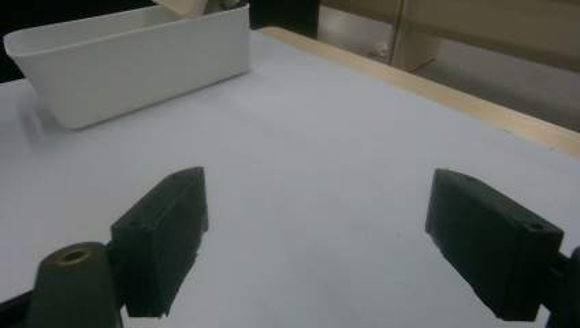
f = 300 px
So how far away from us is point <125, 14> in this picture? 40.1 cm
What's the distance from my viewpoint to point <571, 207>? 24.9 cm
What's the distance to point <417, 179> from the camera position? 27.7 cm
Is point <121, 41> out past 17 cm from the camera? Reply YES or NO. YES
